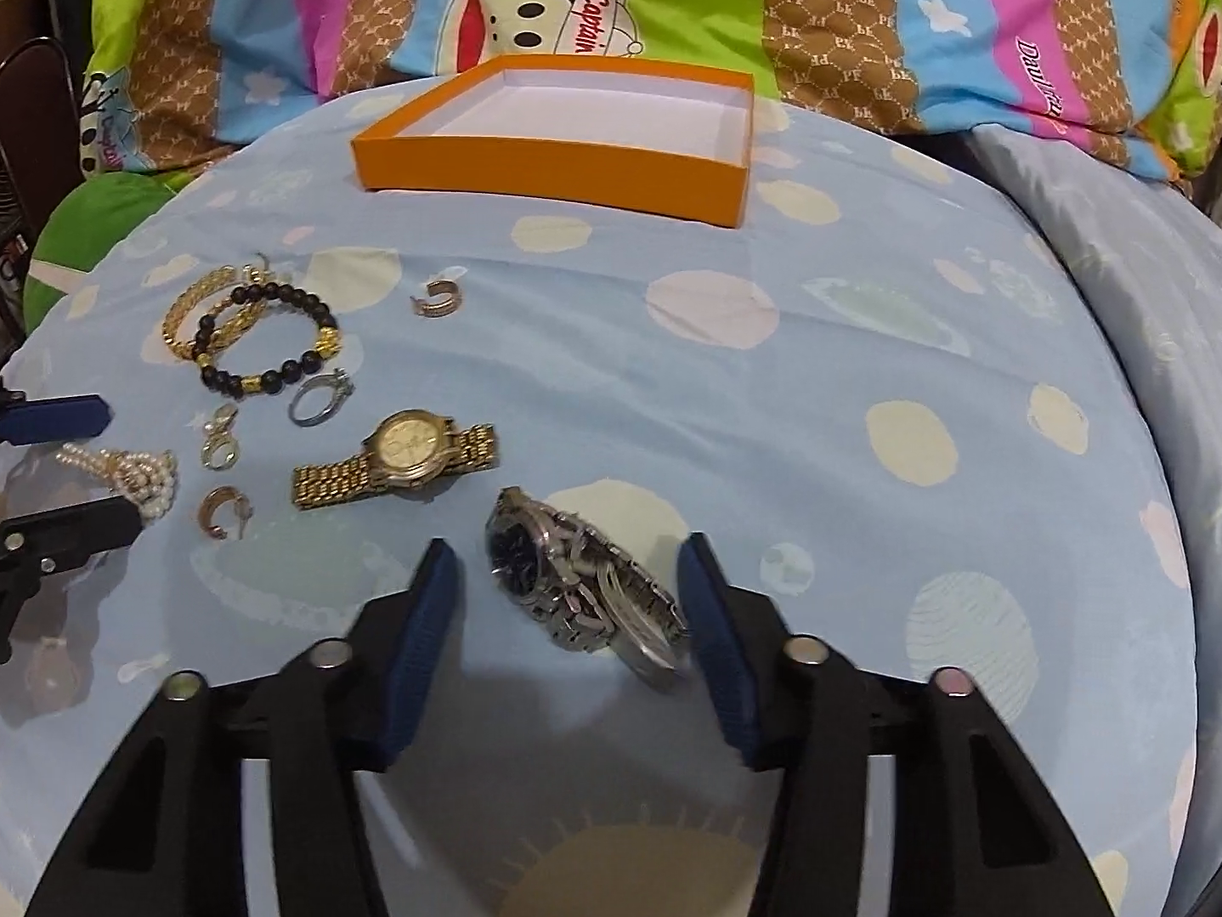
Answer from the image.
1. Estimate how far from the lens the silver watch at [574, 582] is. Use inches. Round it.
4 in.
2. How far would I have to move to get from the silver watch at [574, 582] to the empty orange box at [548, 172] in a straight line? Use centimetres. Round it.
19 cm.
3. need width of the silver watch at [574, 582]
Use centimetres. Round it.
3 cm.
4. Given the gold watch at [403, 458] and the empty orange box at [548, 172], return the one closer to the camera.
The gold watch.
